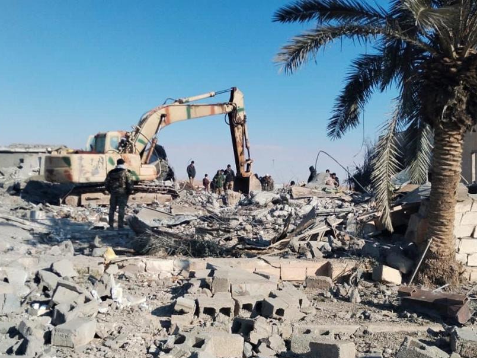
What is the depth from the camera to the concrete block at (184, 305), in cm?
545.3
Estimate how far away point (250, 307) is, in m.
5.76
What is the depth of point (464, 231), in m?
7.93
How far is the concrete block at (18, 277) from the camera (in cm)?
608.6
